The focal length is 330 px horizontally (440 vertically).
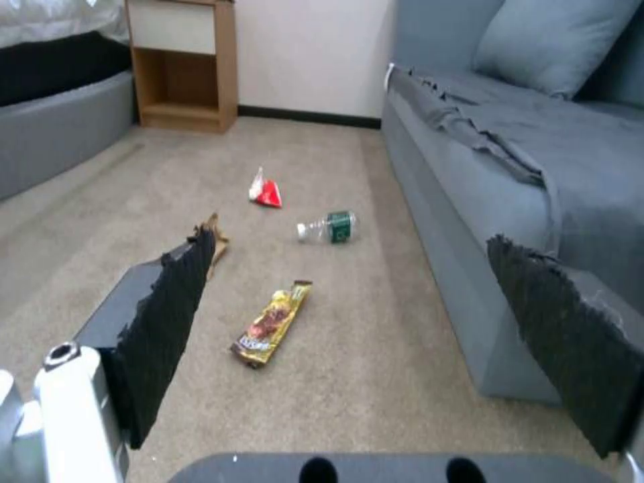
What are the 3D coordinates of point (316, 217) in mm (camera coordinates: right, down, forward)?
(-20, -60, 1039)

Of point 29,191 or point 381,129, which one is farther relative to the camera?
point 381,129

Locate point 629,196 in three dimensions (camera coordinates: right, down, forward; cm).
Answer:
(39.9, -4.5, 42.1)

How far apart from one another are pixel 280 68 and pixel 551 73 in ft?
4.13

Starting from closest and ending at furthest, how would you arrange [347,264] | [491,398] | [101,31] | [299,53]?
1. [491,398]
2. [347,264]
3. [101,31]
4. [299,53]

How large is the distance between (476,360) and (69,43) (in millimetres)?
1468

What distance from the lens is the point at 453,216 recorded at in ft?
2.33

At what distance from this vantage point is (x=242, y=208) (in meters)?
1.03

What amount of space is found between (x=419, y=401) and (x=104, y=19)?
1.53m

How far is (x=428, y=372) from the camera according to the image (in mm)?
619

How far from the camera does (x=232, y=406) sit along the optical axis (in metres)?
0.53

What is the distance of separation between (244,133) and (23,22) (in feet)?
2.72

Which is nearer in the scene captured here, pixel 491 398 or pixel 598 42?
pixel 491 398

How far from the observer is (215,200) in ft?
3.50

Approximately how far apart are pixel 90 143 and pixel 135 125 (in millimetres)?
374

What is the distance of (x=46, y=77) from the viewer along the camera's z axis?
1.06 m

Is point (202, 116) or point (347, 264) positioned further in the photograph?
point (202, 116)

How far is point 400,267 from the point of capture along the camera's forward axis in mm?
869

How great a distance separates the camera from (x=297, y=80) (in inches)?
70.61

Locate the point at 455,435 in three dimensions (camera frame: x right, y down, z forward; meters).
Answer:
(0.217, 0.237, 0.529)

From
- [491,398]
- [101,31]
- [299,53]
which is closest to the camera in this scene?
[491,398]

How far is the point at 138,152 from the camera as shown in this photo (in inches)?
51.59

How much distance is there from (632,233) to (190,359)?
0.68 meters
